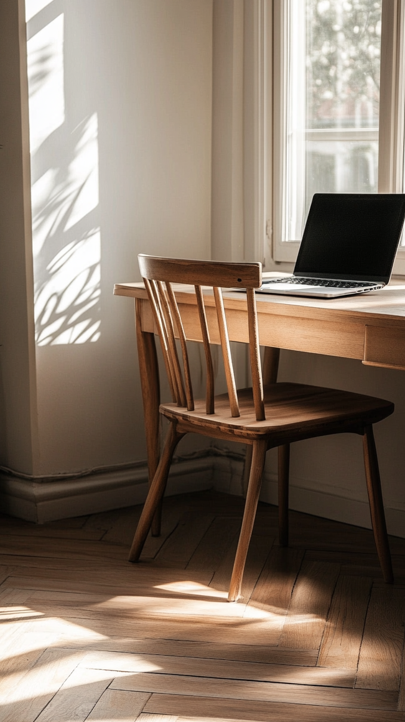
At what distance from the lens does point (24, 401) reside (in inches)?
118

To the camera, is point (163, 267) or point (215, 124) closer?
point (163, 267)

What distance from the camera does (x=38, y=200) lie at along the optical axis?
2899 mm

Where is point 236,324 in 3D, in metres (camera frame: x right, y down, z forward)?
(0.09, -0.09, 2.48)

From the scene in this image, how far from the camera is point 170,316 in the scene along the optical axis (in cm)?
248

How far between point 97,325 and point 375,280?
955 mm

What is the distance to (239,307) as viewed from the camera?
245 centimetres

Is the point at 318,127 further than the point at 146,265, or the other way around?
the point at 318,127

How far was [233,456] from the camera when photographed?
11.0ft

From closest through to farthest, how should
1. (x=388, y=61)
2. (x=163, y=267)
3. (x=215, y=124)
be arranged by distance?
(x=163, y=267) → (x=388, y=61) → (x=215, y=124)

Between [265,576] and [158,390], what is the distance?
631 millimetres

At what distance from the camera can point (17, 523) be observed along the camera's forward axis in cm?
301

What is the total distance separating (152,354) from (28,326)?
16.4 inches

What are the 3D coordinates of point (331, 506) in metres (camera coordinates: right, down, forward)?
(0.41, 0.46, 3.06)

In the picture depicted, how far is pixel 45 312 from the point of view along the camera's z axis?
2958 mm

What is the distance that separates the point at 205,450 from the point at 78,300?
75 centimetres

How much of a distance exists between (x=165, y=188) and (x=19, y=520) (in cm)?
118

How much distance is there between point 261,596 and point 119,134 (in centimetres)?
153

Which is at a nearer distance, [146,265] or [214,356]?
[146,265]

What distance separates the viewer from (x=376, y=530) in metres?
2.47

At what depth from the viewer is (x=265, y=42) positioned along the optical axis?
313cm

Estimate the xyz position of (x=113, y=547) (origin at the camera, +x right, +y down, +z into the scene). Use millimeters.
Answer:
(-256, 537, 2770)

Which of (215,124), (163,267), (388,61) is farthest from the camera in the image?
(215,124)
